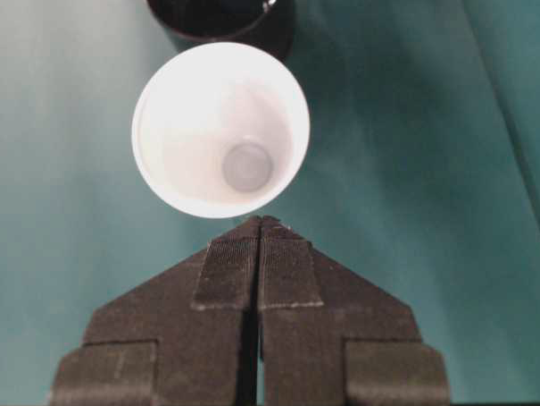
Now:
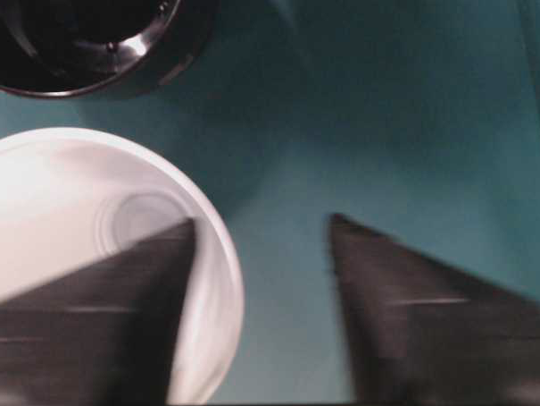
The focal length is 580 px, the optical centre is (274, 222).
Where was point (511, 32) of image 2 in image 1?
[473, 45]
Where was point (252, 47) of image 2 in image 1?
[315, 59]
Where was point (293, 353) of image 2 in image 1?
[342, 254]
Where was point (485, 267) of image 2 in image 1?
[473, 191]
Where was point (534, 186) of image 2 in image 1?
[500, 136]
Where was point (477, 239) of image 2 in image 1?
[465, 171]
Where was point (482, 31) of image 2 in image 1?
[455, 45]
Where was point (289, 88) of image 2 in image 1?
[337, 81]
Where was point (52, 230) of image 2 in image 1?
[192, 146]
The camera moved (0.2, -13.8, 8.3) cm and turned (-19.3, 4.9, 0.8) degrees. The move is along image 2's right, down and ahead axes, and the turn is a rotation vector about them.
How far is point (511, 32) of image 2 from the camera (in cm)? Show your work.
Match in image 1: (473, 45)
Lens distortion: small
Without the rotation = (473, 45) rotated by (19.3, -4.9, -0.8) degrees = (445, -197)
Parallax in y = -197 − 32 = -229 px
Pixels from centre = -197 − 222 = -419 px
Depth = (focal length × move down − pixels from centre × move ahead) / parallax = (580 × (-13.8) − (-419) × 8.3) / (-229) = (-8004 − (-3477.7)) / (-229) = -4526.3 / (-229) = 19.8 cm
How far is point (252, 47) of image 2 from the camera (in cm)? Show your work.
Match in image 1: (315, 59)
Lens distortion: small
Without the rotation = (315, 59) rotated by (19.3, -4.9, -0.8) degrees = (263, -184)
Parallax in y = -184 − 47 = -231 px
Pixels from centre = -184 − 222 = -406 px
Depth = (focal length × move down − pixels from centre × move ahead) / parallax = (580 × (-13.8) − (-406) × 8.3) / (-231) = (-8004 − (-3369.8)) / (-231) = -4634.2 / (-231) = 20.1 cm
